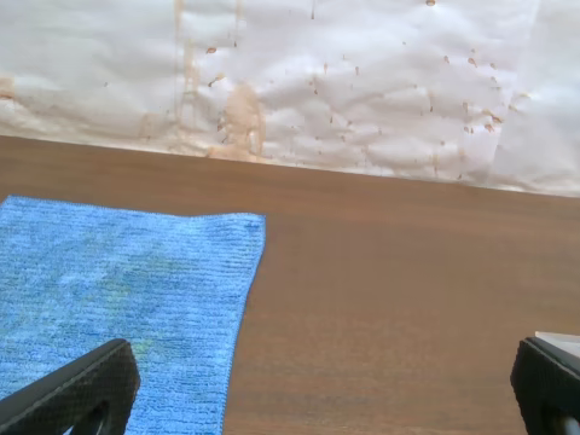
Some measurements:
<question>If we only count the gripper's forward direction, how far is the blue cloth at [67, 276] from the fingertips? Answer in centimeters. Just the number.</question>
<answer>20.2</answer>
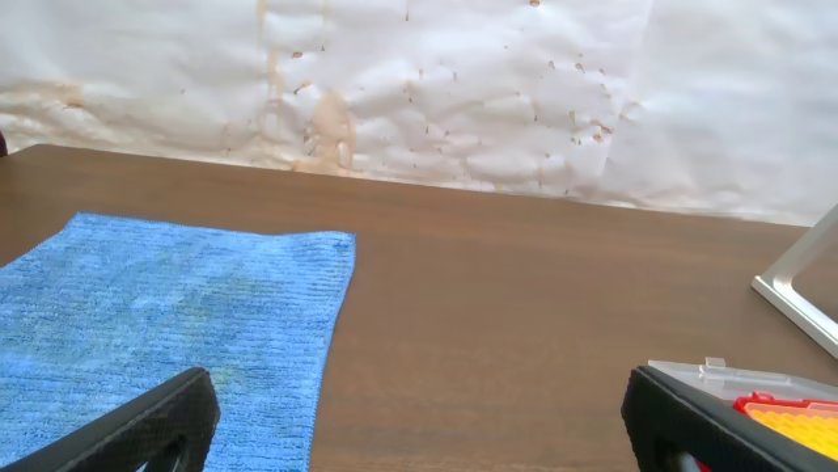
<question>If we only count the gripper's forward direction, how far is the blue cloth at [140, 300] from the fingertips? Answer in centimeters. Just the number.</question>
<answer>20.1</answer>
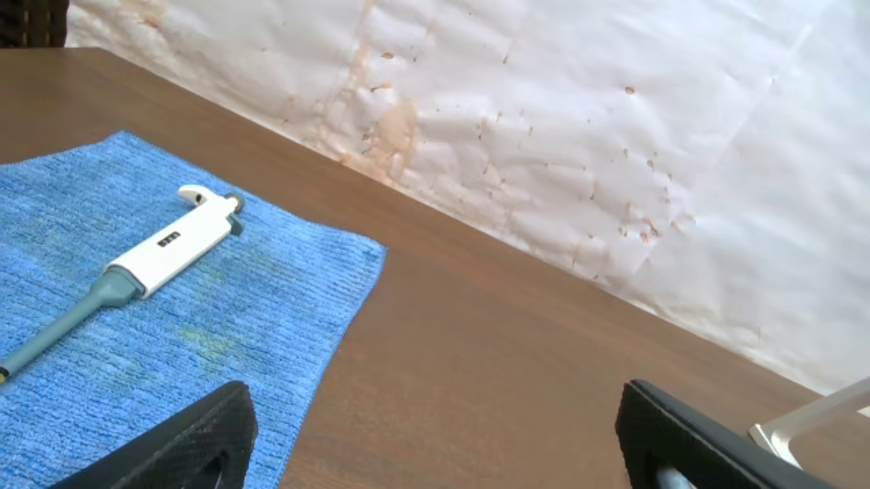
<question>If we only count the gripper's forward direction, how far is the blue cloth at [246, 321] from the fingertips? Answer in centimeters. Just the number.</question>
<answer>17.7</answer>
